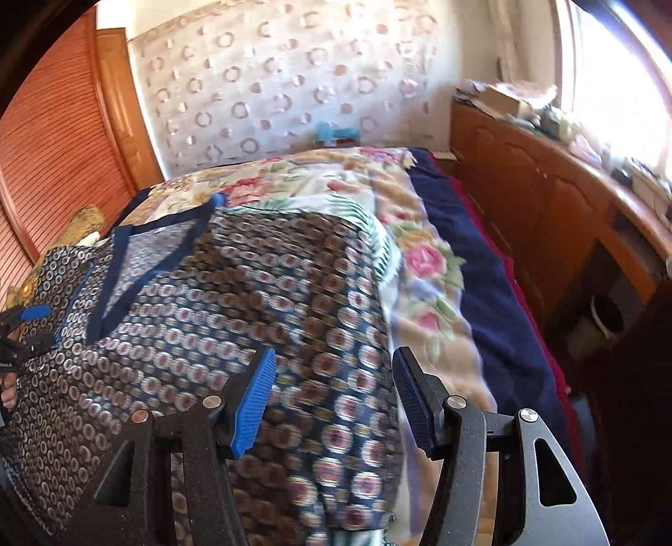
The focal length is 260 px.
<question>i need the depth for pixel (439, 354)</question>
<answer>Roughly 42.5 centimeters</answer>
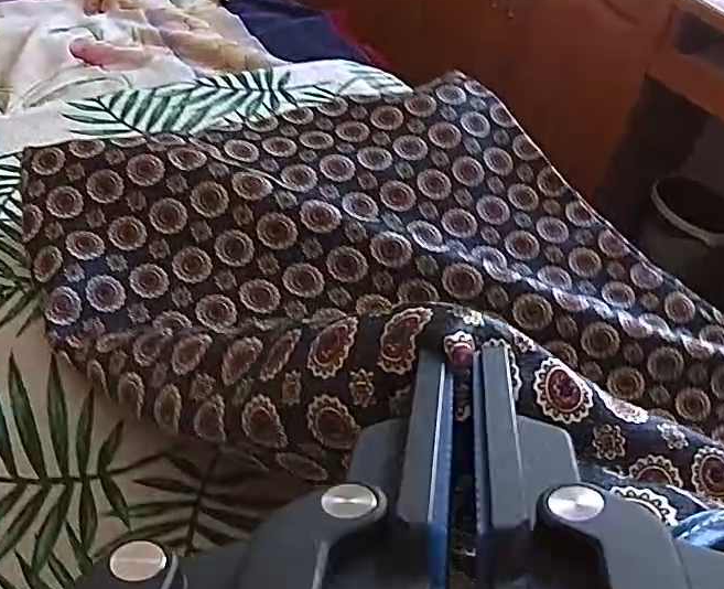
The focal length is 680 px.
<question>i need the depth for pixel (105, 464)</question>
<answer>Roughly 23.0 centimeters</answer>
